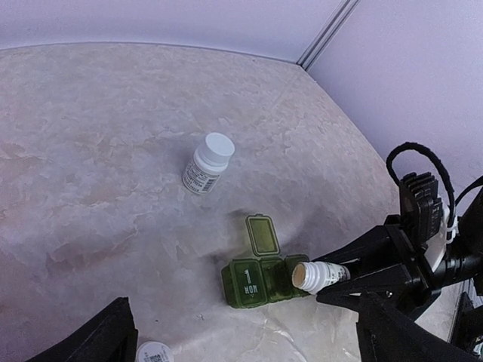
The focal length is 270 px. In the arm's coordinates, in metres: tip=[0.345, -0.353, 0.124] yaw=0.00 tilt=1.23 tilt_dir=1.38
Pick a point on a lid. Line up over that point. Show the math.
Lid: pixel (262, 234)
Going straight down, the gripper lands at: (174, 341)
Error right in the image: about 0.067 m
Error up in the image: about 0.101 m
Image right, in the arm's axes = (cos(yaw), sin(yaw)) = (cos(0.00), sin(0.00)) = (1.000, 0.000)
Image up, in the arm's axes = (-sin(yaw), cos(yaw)) = (0.000, 1.000)
Move = error right * image right + error up * image up = 0.067 * (1.000, 0.000) + 0.101 * (0.000, 1.000) = (0.067, 0.101) m
New position = tip + move = (0.345, -0.353) + (0.067, 0.101) = (0.412, -0.252) m
Distance to move = sqrt(0.067^2 + 0.101^2) = 0.121 m
Lined up to begin with (within 0.02 m)? 0.121 >= 0.02, so no
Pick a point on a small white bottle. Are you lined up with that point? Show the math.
Small white bottle: pixel (212, 156)
Going straight down, the gripper lands at: (174, 341)
Error right in the image: about 0.001 m
Error up in the image: about 0.143 m
Image right, in the arm's axes = (cos(yaw), sin(yaw)) = (cos(0.00), sin(0.00)) = (1.000, 0.000)
Image up, in the arm's axes = (-sin(yaw), cos(yaw)) = (0.000, 1.000)
Move = error right * image right + error up * image up = 0.001 * (1.000, 0.000) + 0.143 * (0.000, 1.000) = (0.001, 0.143) m
New position = tip + move = (0.345, -0.353) + (0.001, 0.143) = (0.346, -0.210) m
Distance to move = sqrt(0.001^2 + 0.143^2) = 0.143 m
Lined up (within 0.02 m)? 0.143 >= 0.02, so no
